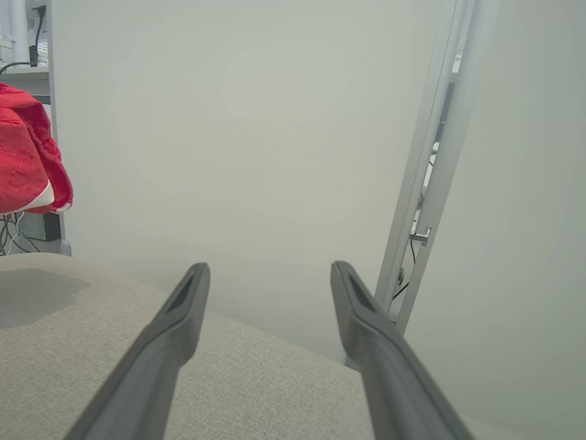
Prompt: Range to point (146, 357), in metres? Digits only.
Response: 0.065

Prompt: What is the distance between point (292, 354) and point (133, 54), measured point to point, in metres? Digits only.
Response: 0.746

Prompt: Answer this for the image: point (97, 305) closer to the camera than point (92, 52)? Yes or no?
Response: yes

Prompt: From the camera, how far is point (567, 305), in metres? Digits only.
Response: 0.468

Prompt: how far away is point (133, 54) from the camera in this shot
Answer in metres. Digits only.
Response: 0.694

